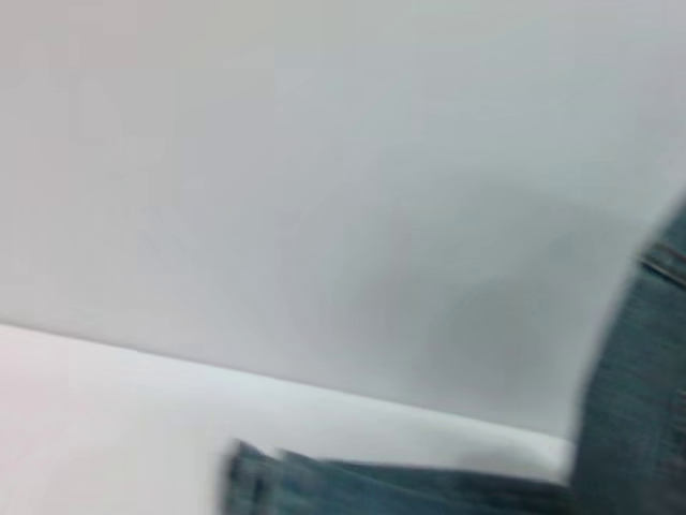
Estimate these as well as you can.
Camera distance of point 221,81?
~324mm
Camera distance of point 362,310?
~391mm
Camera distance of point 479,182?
~362mm
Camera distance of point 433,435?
~409mm
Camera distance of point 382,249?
~374mm
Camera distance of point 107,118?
~326mm
